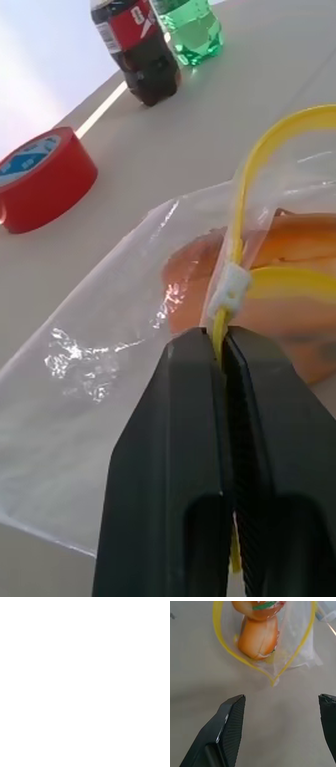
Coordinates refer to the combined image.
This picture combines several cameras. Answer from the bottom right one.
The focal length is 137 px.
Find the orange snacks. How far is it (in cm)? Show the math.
Location: (258, 637)
Opposite edges: (238, 638), (278, 637)
Span in the image = √((278 - 238)² + (638 - 637)²) = 40 px
Actual span ≈ 4.4 cm
Distance from the camera = focal length × actual span / span in the image = 137 × 4.4 / 40 = 15.1 cm
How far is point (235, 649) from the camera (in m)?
0.16
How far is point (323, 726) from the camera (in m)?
0.09
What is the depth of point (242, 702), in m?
0.09
